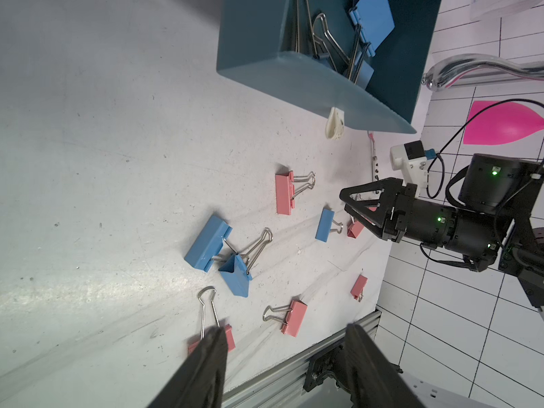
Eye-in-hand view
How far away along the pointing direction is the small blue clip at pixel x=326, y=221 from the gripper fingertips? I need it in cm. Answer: 28.2
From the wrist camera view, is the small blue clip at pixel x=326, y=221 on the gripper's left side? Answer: nope
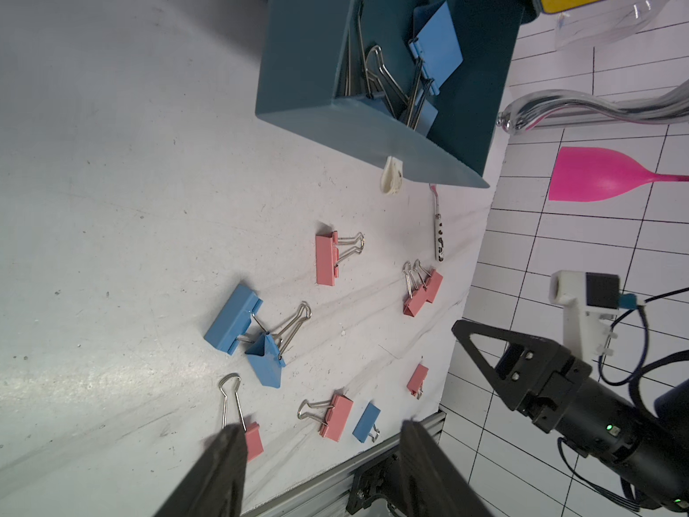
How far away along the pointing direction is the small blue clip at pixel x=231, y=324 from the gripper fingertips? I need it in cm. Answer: 13.3
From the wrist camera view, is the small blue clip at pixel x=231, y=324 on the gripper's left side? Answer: yep
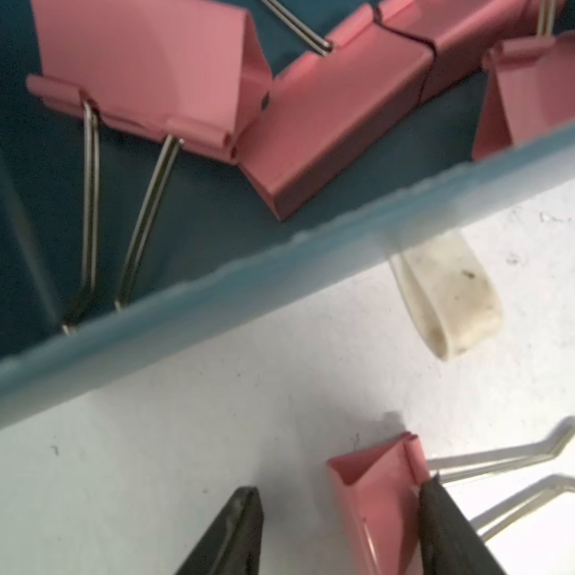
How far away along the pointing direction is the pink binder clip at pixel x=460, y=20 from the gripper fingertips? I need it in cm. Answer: 4.1
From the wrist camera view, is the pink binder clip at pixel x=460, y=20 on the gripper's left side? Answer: nope
